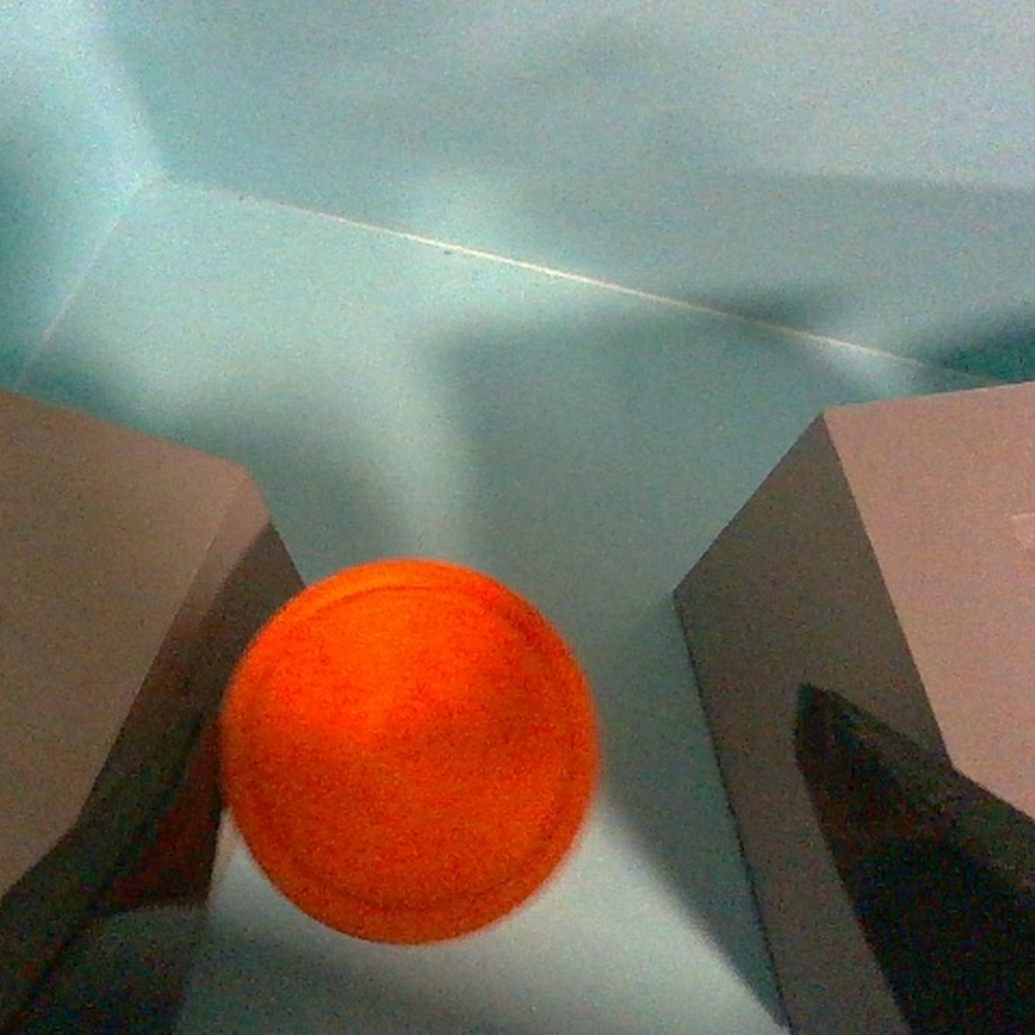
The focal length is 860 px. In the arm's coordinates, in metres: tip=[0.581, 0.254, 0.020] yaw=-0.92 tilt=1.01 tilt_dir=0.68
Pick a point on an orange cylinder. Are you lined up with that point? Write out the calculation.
Orange cylinder: at (408, 749)
Spot straight below the gripper: (468, 728)
Offset right in the image ≈ -0.007 m
Offset up in the image ≈ -0.002 m
Image right, in the arm's axes = (cos(yaw), sin(yaw)) = (cos(-0.92), sin(-0.92)) = (0.606, -0.796)
Image up, in the arm's axes = (-sin(yaw), cos(yaw)) = (0.796, 0.606)
Move = offset right · image right + offset up · image up = -0.007 · (0.606, -0.796) + (-0.002) · (0.796, 0.606) = (-0.006, 0.004) m
Target = tip + move = (0.581, 0.254) + (-0.006, 0.004) = (0.575, 0.258) m
Distance to move = √((-0.006)² + 0.004²) = 0.007 m
Lined up (within 0.02 m)? 0.007 < 0.02, so yes
